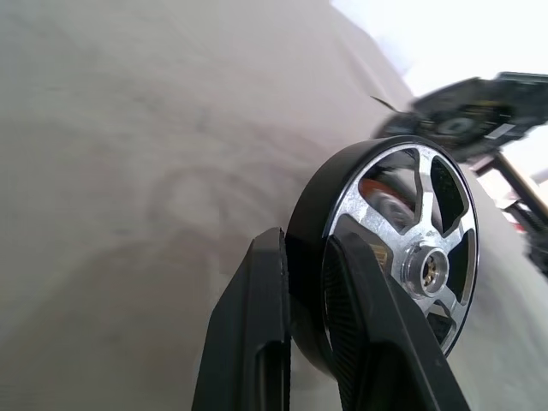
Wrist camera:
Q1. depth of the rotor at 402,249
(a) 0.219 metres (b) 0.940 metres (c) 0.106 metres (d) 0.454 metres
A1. c

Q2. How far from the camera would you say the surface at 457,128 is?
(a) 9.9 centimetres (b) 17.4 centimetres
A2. b

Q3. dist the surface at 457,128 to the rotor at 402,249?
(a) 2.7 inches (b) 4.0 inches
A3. b

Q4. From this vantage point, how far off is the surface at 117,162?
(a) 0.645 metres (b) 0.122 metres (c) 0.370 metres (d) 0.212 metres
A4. b

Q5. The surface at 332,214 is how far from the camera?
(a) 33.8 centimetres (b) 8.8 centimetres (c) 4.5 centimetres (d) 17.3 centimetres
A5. b

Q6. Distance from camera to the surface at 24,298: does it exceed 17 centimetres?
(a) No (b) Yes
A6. a

